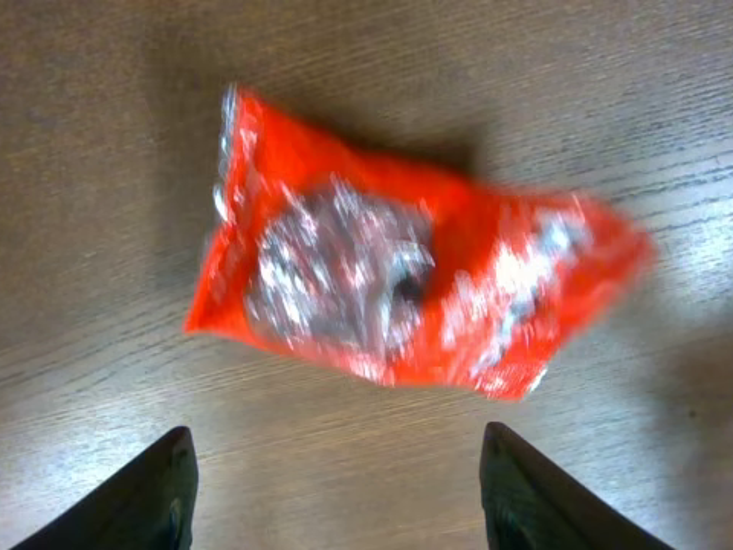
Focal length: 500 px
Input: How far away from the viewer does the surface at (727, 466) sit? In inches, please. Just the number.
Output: 11.8
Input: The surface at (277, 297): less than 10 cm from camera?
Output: no
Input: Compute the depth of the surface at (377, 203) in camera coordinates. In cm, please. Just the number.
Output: 19.1
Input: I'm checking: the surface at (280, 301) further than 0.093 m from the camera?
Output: yes
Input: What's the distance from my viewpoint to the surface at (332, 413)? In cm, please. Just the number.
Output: 26.4
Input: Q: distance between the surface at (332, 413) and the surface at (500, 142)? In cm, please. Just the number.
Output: 15.8
